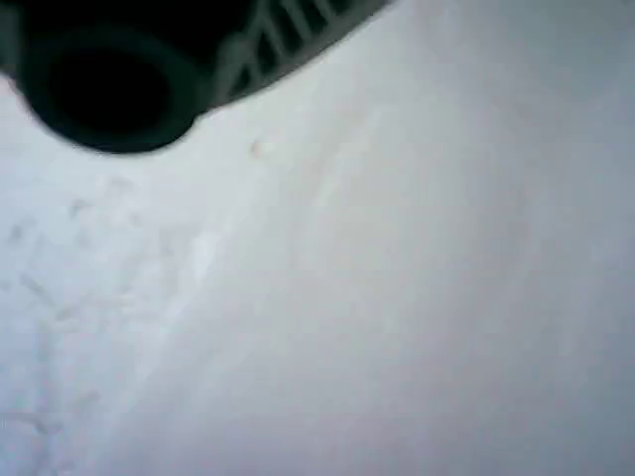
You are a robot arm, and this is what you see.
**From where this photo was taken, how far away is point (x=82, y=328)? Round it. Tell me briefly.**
The range from the camera to point (x=82, y=328) is 25 centimetres.

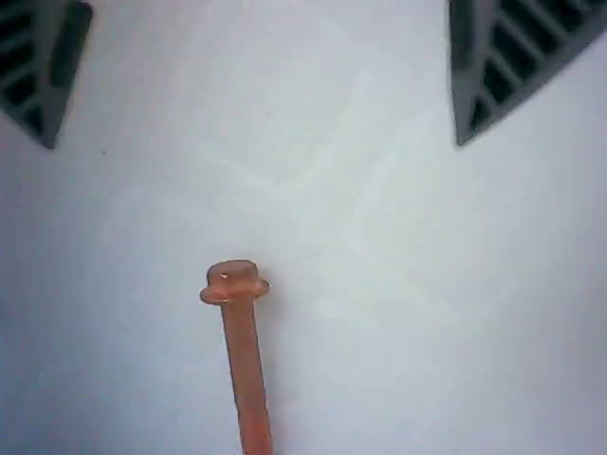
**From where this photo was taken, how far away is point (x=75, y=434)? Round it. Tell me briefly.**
The range from the camera to point (x=75, y=434) is 22 centimetres.

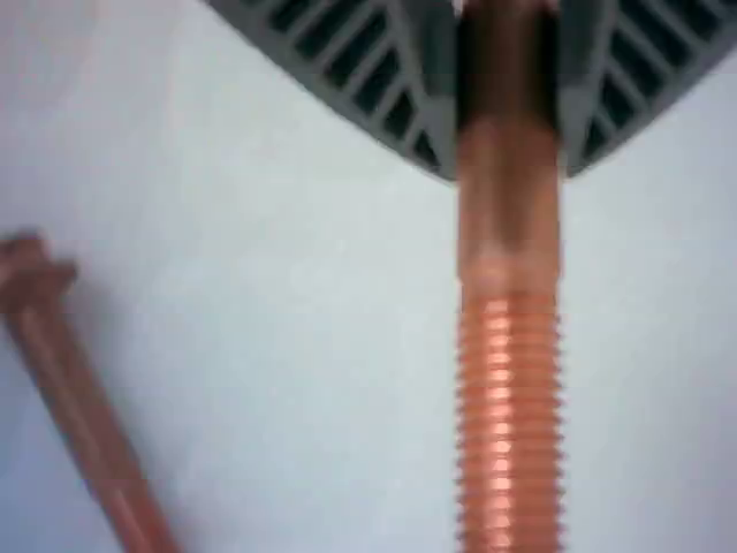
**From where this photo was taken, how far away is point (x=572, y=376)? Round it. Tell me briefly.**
The range from the camera to point (x=572, y=376) is 22 centimetres.

